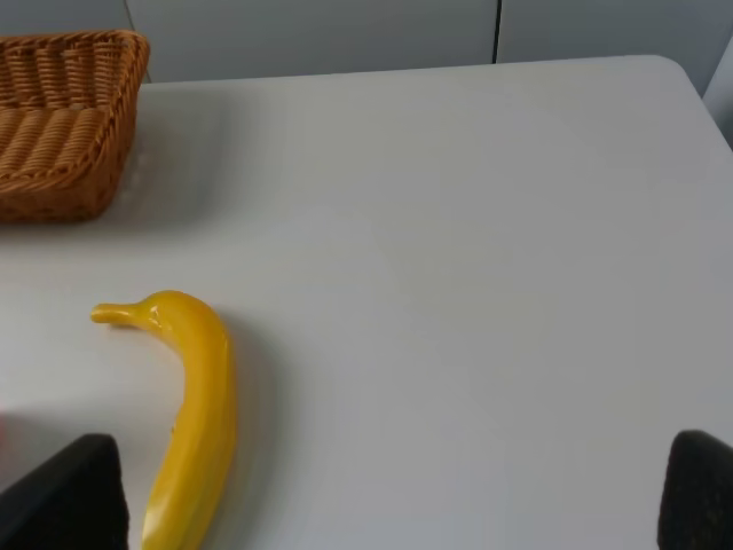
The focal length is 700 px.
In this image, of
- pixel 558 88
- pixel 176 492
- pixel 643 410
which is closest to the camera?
pixel 176 492

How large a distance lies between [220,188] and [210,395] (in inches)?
8.47

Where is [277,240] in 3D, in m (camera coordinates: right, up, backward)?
(-0.067, 0.026, -0.508)

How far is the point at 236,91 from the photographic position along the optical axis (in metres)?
0.634

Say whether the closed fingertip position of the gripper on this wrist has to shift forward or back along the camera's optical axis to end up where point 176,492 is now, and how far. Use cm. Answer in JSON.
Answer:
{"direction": "forward", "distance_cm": 22.1}

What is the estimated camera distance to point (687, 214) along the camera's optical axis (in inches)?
20.23

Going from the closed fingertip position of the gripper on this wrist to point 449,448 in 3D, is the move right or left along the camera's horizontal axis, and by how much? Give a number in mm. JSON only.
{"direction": "right", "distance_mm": 43}

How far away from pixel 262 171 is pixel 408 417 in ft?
0.818

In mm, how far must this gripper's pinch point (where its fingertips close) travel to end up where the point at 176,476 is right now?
256

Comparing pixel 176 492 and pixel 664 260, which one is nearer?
pixel 176 492

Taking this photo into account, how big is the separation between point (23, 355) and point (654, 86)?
1.789ft

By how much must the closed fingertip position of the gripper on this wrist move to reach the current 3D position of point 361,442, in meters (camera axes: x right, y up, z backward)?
(-0.007, -0.066, -0.280)

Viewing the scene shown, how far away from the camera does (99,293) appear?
0.480 meters

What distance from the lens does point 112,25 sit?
0.715 metres

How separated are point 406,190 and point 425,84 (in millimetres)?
143

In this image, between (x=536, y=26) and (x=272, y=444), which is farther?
(x=536, y=26)

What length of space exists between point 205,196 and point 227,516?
0.258 meters

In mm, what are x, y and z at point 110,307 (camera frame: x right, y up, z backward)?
(-166, -20, -452)

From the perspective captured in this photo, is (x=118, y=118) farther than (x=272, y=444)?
Yes

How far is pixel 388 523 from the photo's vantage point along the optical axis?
369mm

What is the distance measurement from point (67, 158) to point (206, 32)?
0.231 m

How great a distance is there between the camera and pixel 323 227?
0.516m

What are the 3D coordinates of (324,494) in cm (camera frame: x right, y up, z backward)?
(-2.4, -11.8, -38.0)

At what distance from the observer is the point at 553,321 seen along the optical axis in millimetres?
453

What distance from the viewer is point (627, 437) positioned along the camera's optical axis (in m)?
0.397

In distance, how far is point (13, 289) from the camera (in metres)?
0.484

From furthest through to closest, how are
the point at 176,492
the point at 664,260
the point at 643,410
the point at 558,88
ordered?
the point at 558,88, the point at 664,260, the point at 643,410, the point at 176,492
